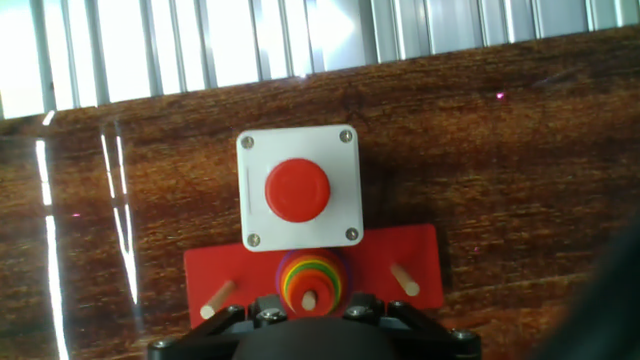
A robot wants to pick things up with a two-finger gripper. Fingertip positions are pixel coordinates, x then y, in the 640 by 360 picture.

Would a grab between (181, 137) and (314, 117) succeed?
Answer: No

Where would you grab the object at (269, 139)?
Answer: [[233, 191], [371, 182]]

